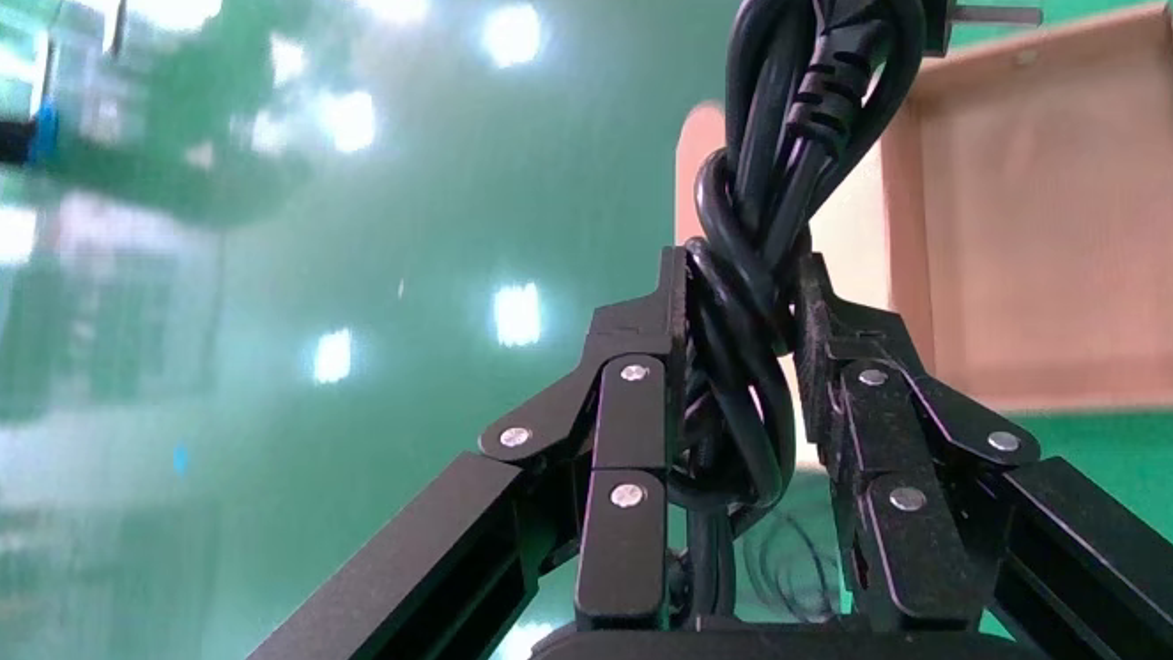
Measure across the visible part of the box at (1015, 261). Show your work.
True size ≈ 23.7 cm
Edges: (985, 44), (1037, 411)
Size in the image = sqrt((1037 - 985)^2 + (411 - 44)^2) = 371 px
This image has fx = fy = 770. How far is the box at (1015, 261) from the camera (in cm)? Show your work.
Distance from the camera = focal length * true size / size in the image = 770 * 23.7 / 371 = 49.2 cm
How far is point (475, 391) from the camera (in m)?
0.77
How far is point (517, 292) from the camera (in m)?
0.76
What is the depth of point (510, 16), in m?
0.81
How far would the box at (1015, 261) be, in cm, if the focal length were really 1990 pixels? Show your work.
Distance from the camera = focal length * true size / size in the image = 1990 * 23.7 / 371 = 127.1 cm
